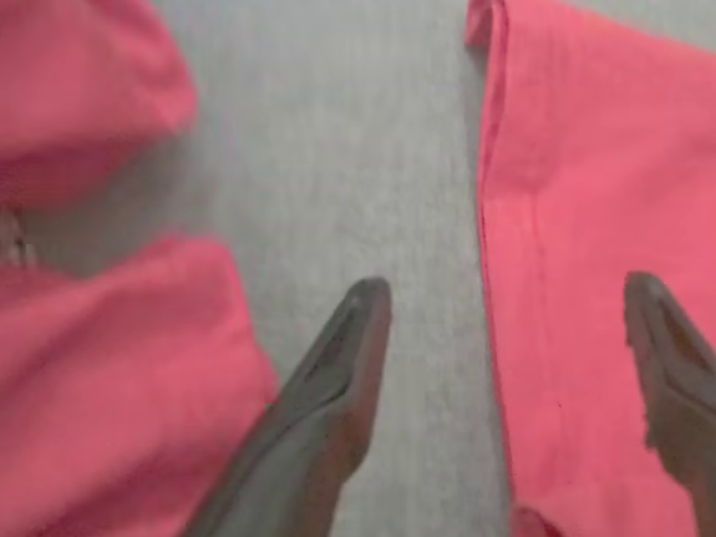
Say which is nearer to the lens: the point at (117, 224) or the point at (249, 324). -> The point at (249, 324)
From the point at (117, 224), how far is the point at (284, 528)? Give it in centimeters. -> 10.4cm
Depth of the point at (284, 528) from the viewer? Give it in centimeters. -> 6.7cm
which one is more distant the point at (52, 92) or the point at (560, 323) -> The point at (560, 323)
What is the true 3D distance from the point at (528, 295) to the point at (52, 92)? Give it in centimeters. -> 11.0cm
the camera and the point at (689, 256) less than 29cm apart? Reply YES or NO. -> YES
